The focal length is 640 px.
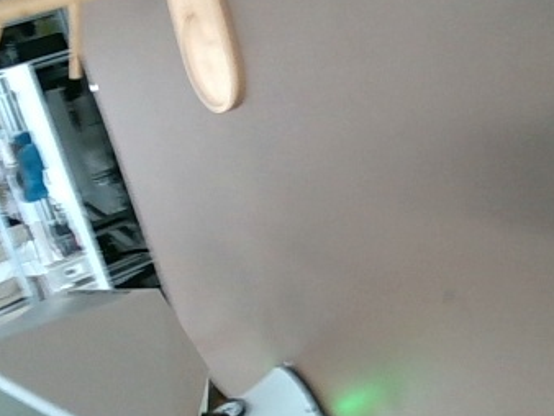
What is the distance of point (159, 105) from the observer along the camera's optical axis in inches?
46.01

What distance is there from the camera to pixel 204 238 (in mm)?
1227

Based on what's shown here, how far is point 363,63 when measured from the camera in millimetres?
582

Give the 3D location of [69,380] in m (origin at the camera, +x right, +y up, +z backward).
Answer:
(-0.046, -0.039, -0.138)

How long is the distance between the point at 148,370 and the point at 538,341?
0.44 m

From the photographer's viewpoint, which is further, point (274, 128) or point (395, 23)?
point (274, 128)

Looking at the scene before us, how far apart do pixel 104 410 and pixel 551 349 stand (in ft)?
1.49

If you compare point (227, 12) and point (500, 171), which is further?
point (227, 12)

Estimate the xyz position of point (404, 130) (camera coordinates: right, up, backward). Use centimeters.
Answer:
(11.1, 6.9, -56.9)

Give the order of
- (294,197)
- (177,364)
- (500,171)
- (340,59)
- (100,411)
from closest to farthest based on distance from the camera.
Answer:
(100,411)
(177,364)
(500,171)
(340,59)
(294,197)

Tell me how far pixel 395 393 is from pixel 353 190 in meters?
0.27

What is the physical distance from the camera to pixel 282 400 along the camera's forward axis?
1.03 m

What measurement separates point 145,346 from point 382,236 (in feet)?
1.71

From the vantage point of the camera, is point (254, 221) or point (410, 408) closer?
point (410, 408)

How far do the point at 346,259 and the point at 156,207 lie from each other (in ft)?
2.64

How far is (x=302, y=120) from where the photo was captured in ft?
2.37

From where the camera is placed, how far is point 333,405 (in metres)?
0.97

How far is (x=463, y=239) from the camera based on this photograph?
0.56 m

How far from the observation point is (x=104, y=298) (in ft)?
0.62

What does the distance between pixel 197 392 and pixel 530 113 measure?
347 millimetres

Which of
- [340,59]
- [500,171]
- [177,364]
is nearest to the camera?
[177,364]

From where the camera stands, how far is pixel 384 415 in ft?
2.71

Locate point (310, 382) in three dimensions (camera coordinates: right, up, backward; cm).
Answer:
(5.2, -27.8, -101.0)
